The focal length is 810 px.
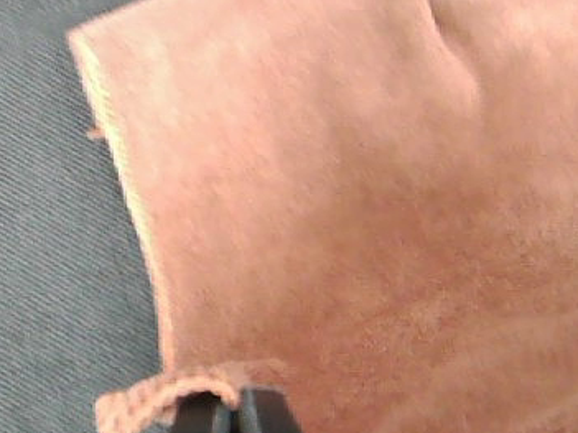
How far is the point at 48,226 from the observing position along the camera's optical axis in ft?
0.924

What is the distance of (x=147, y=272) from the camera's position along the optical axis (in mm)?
277

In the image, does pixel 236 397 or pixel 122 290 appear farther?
pixel 122 290

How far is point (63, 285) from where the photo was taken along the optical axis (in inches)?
10.96

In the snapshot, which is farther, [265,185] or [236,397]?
[265,185]

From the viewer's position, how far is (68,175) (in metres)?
0.285

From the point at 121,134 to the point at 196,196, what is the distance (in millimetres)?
35

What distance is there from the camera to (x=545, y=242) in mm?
262

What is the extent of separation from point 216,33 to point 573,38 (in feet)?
0.384

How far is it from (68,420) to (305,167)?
11.8 centimetres

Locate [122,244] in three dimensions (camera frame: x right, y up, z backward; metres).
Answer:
(-0.058, -0.010, -0.280)

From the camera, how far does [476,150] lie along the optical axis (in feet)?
0.891

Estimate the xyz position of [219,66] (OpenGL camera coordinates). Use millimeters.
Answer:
(-24, 51, -280)

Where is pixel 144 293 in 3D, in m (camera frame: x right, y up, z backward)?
(-0.050, -0.027, -0.277)

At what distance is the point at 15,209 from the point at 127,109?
2.13 inches

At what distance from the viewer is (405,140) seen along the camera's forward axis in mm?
273

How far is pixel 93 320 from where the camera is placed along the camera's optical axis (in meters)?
0.276

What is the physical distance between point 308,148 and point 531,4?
85 mm

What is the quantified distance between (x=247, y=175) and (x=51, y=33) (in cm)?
9.2

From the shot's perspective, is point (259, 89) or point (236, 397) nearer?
point (236, 397)

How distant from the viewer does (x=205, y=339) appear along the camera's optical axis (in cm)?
26.3
